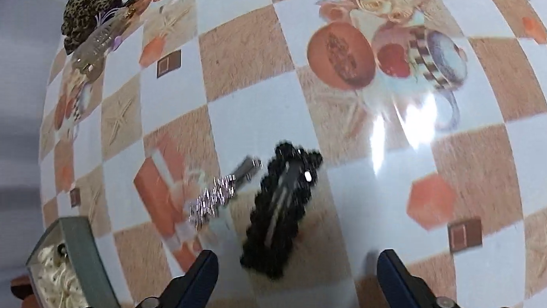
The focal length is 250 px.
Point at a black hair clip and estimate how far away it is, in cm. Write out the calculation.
Location: (288, 183)
Edges: (256, 271), (301, 147)
Apparent size = √((301 − 256)² + (271 − 147)²) = 132 px
True size ≈ 7.8 cm
Distance = focal length × true size ÷ apparent size = 250 × 7.8 ÷ 132 = 14.8 cm
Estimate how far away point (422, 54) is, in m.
0.125
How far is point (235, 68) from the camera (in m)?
0.149
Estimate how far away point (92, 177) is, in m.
0.178
